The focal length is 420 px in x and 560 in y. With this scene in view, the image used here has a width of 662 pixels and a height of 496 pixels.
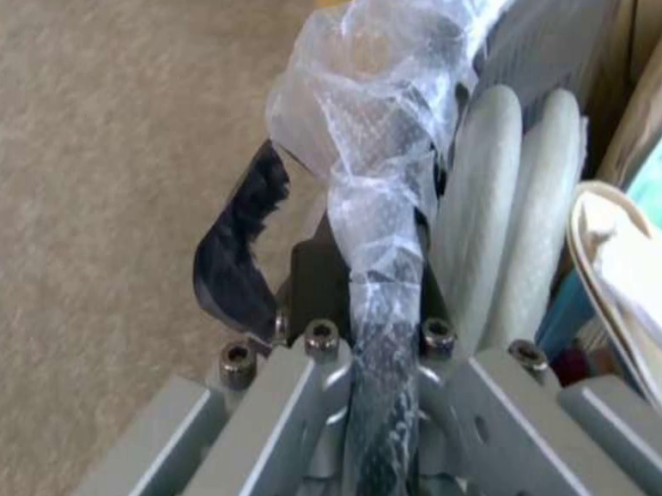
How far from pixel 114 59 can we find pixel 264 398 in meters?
0.45

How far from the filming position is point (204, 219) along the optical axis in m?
0.41

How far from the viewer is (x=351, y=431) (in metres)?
0.10

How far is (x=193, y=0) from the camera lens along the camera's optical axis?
47.7cm

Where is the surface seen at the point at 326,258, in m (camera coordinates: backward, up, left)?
(-0.114, -0.002, 0.001)

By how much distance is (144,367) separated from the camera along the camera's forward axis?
0.37 m

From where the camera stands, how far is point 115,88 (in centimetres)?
42.6

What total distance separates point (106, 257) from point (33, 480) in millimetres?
151

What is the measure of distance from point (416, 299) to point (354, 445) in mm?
30

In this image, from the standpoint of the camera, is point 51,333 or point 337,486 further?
point 51,333

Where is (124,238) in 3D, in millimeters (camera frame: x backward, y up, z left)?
(-391, 7, 199)

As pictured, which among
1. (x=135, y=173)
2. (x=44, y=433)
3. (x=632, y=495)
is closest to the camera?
(x=632, y=495)

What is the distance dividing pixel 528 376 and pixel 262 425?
0.170 feet

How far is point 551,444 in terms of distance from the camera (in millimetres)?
70

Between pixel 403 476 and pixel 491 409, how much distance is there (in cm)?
2.5

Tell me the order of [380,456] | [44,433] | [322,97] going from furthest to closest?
[44,433]
[322,97]
[380,456]

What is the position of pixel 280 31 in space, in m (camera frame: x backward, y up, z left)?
(-0.493, 0.195, 0.061)

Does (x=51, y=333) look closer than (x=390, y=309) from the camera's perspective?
No

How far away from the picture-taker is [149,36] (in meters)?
0.45

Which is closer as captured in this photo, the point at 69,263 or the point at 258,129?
the point at 69,263

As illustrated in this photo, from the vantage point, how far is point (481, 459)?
86mm

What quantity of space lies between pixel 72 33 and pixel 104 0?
0.155 ft

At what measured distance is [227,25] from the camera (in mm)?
478
